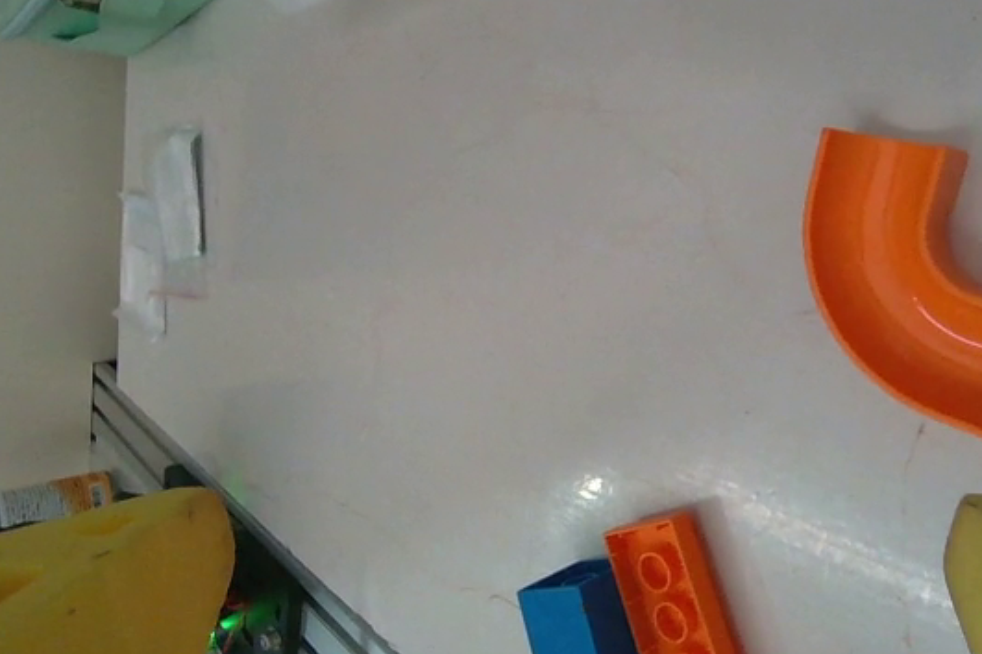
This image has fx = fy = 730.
> If a caption for this image read 'the blue brick at (579, 636) is on the left, the red-orange arch is on the right', would the caption contain an error?
no
> In the camera image, which one lacks the other on its right side: the blue brick at (579, 636) or the red-orange arch?
the red-orange arch
> Which half, bottom or top, does the red-orange bar occupy after the frame is given a three-quarter turn clockwise?
top
